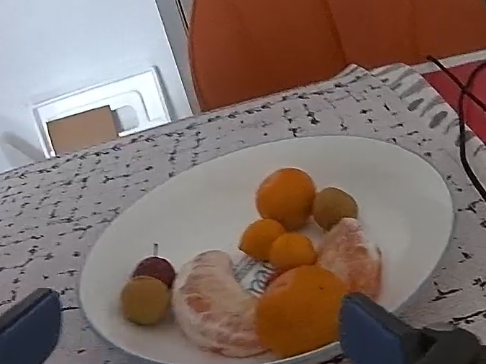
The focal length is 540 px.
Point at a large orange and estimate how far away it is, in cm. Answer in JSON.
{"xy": [287, 192], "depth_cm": 31.7}
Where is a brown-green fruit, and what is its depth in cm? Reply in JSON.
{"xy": [331, 205], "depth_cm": 30.2}
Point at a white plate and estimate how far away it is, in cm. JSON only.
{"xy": [203, 209], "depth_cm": 35.3}
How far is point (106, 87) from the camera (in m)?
1.802
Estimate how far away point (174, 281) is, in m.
0.291
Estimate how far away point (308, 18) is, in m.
0.793
